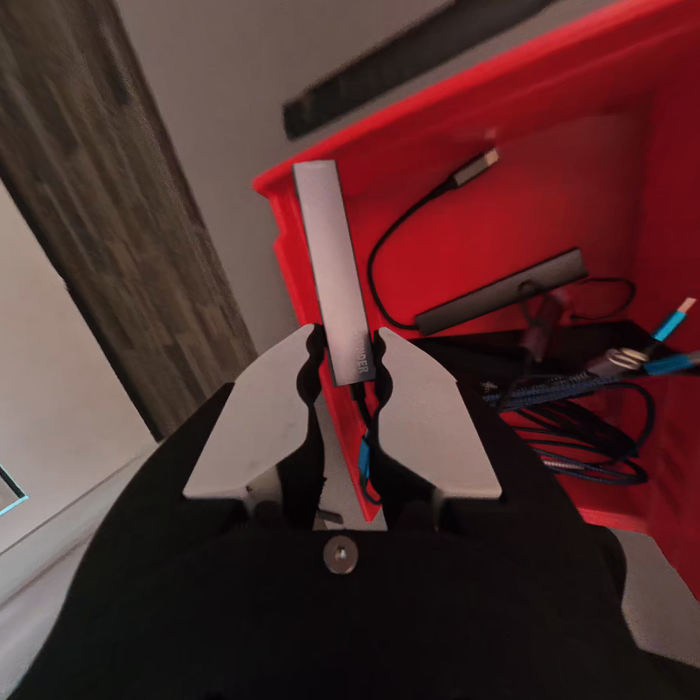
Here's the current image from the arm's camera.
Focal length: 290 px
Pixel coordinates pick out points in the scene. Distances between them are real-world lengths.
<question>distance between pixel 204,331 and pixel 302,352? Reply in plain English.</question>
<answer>Between pixel 204,331 and pixel 302,352, the distance is 166.2 cm.</answer>
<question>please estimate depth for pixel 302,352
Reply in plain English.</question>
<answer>The range from the camera to pixel 302,352 is 10.8 cm.</answer>
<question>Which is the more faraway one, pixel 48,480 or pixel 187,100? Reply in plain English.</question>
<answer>As for pixel 48,480 and pixel 187,100, the farther away is pixel 48,480.</answer>
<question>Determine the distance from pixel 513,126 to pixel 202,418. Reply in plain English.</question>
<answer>The Euclidean distance from pixel 513,126 to pixel 202,418 measures 21.1 cm.</answer>
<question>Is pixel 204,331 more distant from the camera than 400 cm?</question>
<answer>no</answer>
